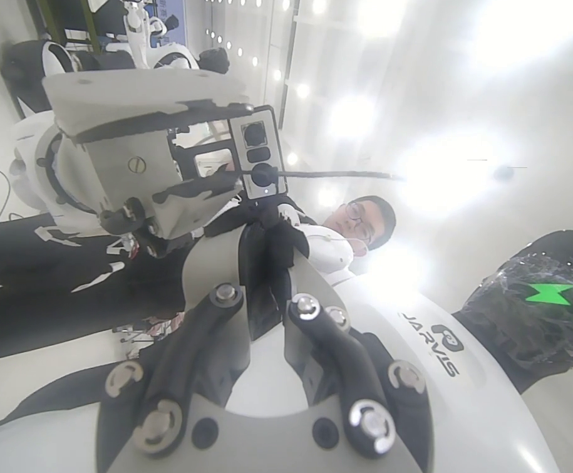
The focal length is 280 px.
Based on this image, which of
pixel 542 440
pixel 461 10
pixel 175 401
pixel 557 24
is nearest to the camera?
pixel 175 401

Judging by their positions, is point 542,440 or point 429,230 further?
point 429,230

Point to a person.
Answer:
[362, 225]

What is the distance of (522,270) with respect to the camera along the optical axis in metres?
0.436

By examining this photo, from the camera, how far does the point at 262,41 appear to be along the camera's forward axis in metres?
5.798

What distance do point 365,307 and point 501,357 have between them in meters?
0.226

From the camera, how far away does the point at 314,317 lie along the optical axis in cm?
8.6

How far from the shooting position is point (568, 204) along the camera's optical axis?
2924 mm

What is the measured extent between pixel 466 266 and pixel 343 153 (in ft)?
8.318

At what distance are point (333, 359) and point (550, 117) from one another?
4.001 metres

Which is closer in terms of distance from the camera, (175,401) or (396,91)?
(175,401)

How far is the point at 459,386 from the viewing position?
0.895 feet

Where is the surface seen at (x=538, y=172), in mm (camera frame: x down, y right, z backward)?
(-665, 2589, -3044)

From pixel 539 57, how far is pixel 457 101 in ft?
2.431

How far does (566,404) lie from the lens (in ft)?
9.908

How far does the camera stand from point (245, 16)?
5.999 m

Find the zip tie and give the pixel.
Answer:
(343, 175)

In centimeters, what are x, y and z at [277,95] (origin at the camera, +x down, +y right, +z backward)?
(-296.2, -22.9, -581.9)

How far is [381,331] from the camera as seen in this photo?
0.314 m
